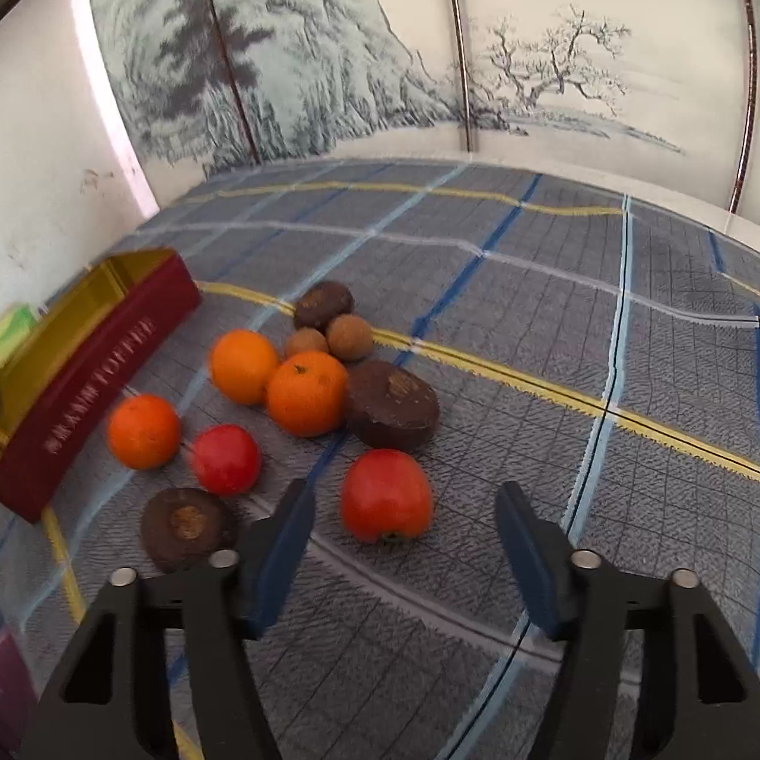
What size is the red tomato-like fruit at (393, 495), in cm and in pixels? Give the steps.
True span ≈ 3.0 cm
Endpoints: (342, 495), (431, 495)
Span in pixels = 431 - 342 = 89 px
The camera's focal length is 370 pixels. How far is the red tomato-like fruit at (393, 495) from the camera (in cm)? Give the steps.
Depth = focal length · true span / span in pixels = 370 · 3.0 / 89 = 12.5 cm
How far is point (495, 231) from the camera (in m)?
0.268
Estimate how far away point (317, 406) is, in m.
0.145
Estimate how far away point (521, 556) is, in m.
0.079
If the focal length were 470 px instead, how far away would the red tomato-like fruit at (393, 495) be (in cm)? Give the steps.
Depth = focal length · true span / span in pixels = 470 · 3.0 / 89 = 15.8 cm
